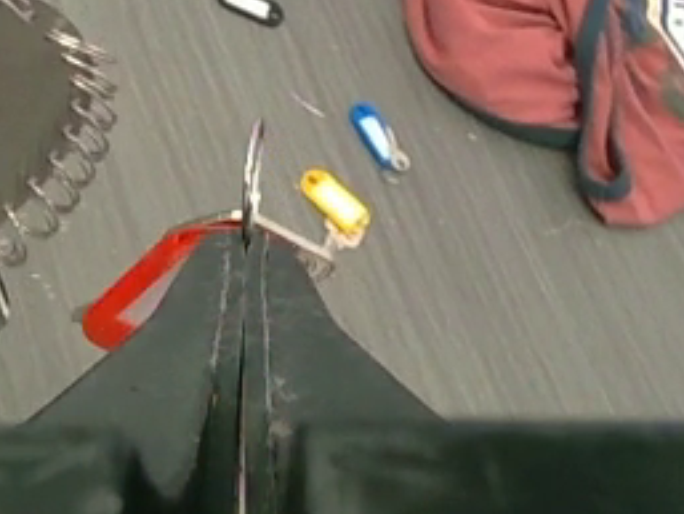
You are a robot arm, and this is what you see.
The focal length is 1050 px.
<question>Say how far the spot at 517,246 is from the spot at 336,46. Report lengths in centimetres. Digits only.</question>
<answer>17.7</answer>
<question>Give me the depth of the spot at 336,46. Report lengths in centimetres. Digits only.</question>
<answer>69.5</answer>
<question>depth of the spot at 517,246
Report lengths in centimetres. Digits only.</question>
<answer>69.7</answer>
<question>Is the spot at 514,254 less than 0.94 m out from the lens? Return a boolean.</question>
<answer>true</answer>
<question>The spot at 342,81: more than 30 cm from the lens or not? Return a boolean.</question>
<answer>true</answer>
